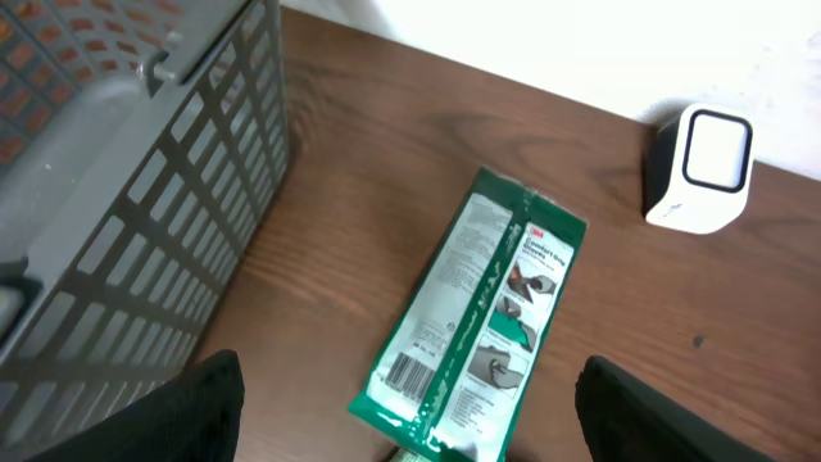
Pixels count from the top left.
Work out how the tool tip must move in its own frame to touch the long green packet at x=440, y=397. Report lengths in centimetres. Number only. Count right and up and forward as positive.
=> [2.4, -21.6, 19.0]
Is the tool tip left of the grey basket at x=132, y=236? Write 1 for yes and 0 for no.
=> 0
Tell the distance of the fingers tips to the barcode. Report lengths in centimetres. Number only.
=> 28.4
